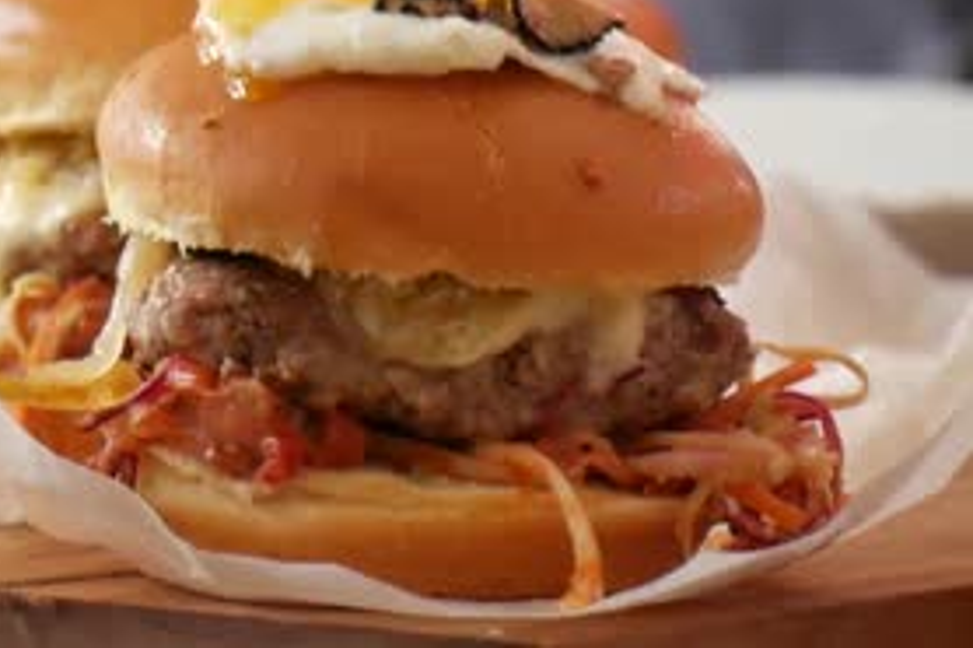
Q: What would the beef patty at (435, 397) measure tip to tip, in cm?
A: Roughly 7.0cm.
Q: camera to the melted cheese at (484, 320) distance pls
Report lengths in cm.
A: Maybe 65.2cm.
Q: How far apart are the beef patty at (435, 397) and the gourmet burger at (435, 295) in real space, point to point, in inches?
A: Estimated: 0.5in.
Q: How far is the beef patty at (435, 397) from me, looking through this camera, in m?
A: Looks like 0.652m.
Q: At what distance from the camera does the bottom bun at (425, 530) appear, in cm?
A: The camera is 64.6cm from the bottom bun at (425, 530).
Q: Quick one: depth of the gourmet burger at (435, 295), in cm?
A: That's 65.4cm.
